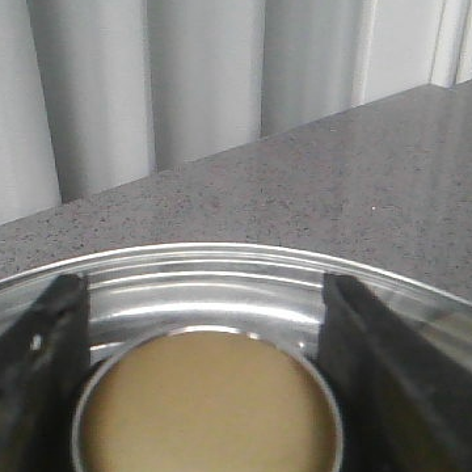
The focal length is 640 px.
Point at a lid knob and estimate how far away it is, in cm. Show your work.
Pixel: (206, 421)
Opposite edges: (72, 418), (341, 418)
Size in the image = 341 − 72 = 269 px
Physical size ≈ 3.7 cm
Depth = focal length × physical size ÷ size in the image = 640 × 3.7 ÷ 269 = 8.8 cm
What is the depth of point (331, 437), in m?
0.087
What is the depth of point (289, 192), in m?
0.543
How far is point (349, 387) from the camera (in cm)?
9.6
